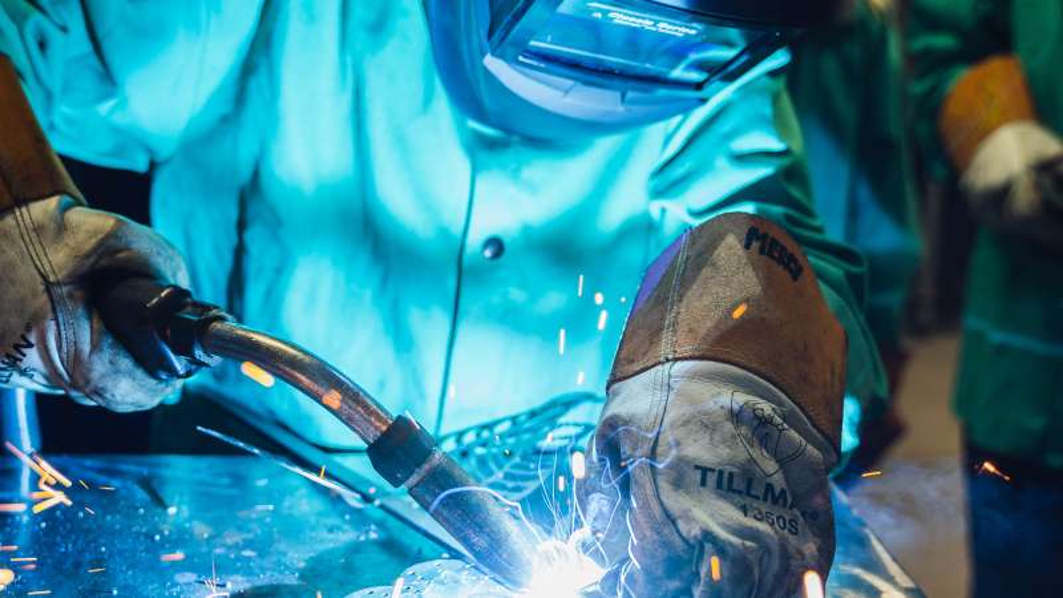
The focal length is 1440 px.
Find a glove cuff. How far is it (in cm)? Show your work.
Position in the image: (742, 314)
Opposite edges: (649, 269), (843, 364)
Size in the image = sqrt((843 - 649)^2 + (364 - 269)^2) = 216 px
Actual size: about 12.9 cm
Distance from the camera = focal length * actual size / size in the image = 1440 * 12.9 / 216 = 86.0 cm
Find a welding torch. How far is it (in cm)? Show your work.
Position in the image: (383, 432)
Opposite edges: (104, 277), (530, 544)
Size in the image = sqrt((530 - 104)^2 + (544 - 277)^2) = 503 px
Actual size: about 29.5 cm
Distance from the camera = focal length * actual size / size in the image = 1440 * 29.5 / 503 = 84.5 cm
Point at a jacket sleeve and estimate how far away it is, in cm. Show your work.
Position in the image: (770, 189)
Opposite edges: (706, 106), (884, 401)
Size in the image = sqrt((884 - 706)^2 + (401 - 106)^2) = 345 px
Actual size: about 24.6 cm
Distance from the camera = focal length * actual size / size in the image = 1440 * 24.6 / 345 = 102.7 cm
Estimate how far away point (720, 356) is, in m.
0.83
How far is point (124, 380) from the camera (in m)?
0.90
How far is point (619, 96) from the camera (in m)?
0.93
